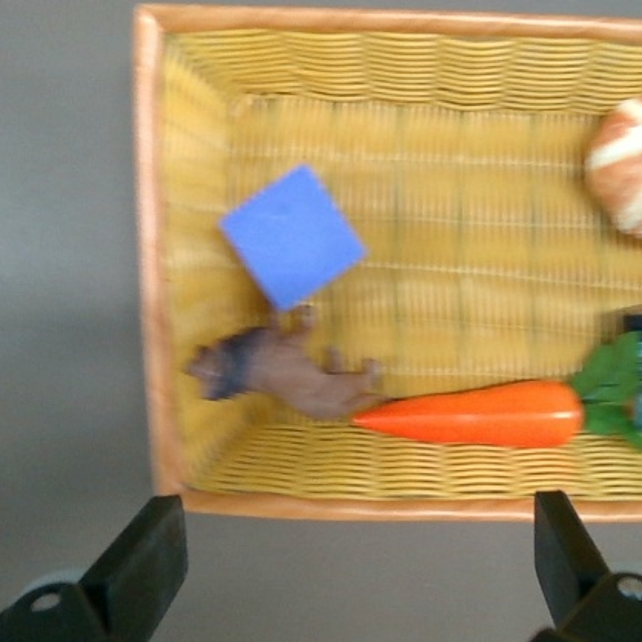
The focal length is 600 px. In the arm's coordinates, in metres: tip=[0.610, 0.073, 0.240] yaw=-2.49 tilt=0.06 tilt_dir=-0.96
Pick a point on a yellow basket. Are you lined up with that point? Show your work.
Yellow basket: at (483, 29)
Spot straight below the gripper: (381, 354)
Gap right in the picture ≈ 0.061 m
Gap up in the picture ≈ 0.190 m
Picture right, in the arm's axes = (cos(yaw), sin(yaw)) = (cos(-2.49), sin(-2.49)) = (-0.795, -0.606)
Picture up, in the arm's axes = (-sin(yaw), cos(yaw)) = (0.606, -0.795)
Move = gap right × picture right + gap up × picture up = 0.061 × (-0.795, -0.606) + 0.190 × (0.606, -0.795) = (0.067, -0.188) m
Goal = tip + move = (0.610, 0.073) + (0.067, -0.188) = (0.677, -0.115) m
Length of the move = √(0.067² + (-0.188)²) = 0.200 m
Lined up (within 0.02 m)? 0.200 ≥ 0.02, so no
